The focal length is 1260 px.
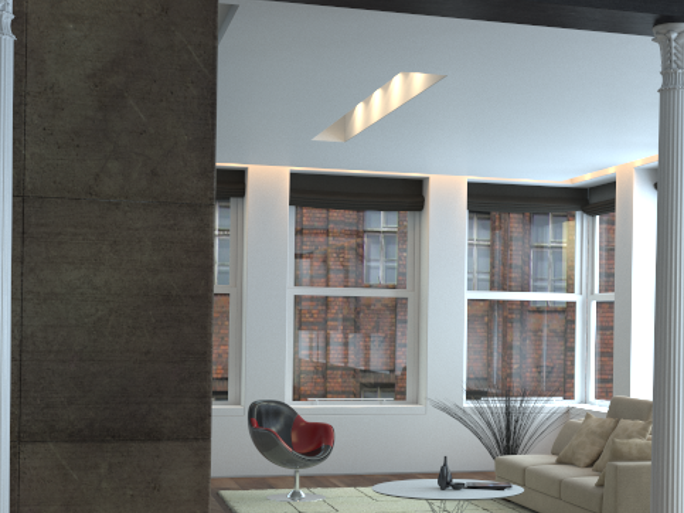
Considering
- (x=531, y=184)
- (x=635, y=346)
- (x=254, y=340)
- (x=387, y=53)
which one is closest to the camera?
(x=387, y=53)

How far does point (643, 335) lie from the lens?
11.5 m

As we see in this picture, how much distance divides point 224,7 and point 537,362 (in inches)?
303

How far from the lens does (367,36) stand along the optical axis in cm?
660

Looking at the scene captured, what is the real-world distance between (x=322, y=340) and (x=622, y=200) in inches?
131

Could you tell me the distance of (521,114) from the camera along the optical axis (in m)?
8.82

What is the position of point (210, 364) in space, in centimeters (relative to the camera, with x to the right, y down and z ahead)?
(-56, 47, 546)

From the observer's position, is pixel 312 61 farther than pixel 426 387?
No

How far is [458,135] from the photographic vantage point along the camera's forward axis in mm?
9904

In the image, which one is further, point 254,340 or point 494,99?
point 254,340

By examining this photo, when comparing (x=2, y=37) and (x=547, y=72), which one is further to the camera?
(x=547, y=72)

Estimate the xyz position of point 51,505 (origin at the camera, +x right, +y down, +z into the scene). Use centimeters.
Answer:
(-119, 103, 530)

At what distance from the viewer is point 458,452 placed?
41.6 ft

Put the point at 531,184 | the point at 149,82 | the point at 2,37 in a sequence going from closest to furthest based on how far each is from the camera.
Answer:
the point at 2,37, the point at 149,82, the point at 531,184

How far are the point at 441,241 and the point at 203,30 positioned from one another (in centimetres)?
744

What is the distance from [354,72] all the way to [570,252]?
6372 millimetres

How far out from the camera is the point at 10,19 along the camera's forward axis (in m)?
5.15

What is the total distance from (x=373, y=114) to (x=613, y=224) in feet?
14.1

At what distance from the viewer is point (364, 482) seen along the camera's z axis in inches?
466

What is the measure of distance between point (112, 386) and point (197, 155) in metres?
1.04

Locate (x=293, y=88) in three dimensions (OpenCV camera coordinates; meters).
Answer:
(-0.30, -1.07, 8.16)

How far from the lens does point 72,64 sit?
5.41m

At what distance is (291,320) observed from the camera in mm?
12723
